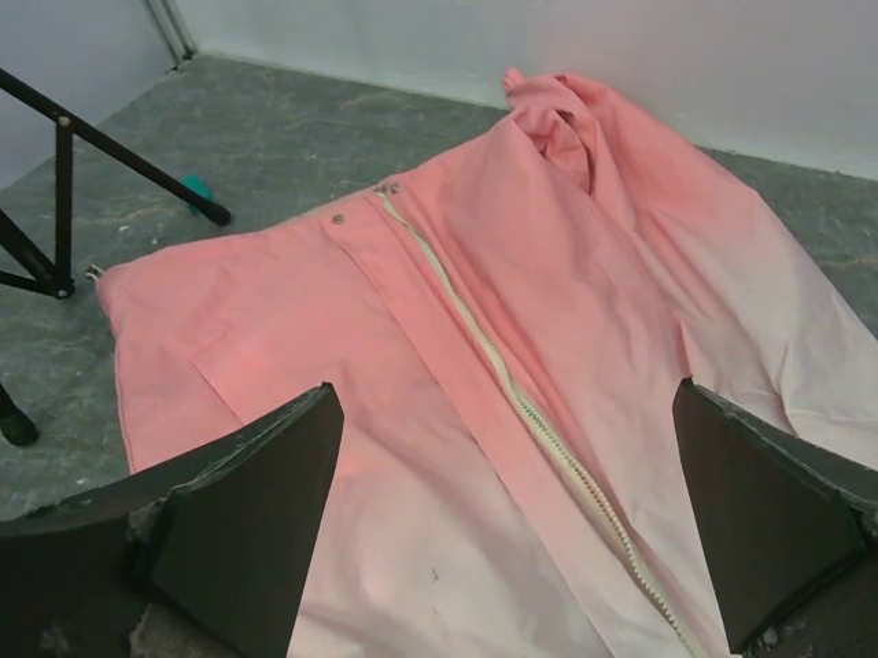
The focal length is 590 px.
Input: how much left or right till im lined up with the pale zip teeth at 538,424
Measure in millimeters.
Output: right by 19
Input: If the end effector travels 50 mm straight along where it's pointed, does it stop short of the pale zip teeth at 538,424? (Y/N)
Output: Y
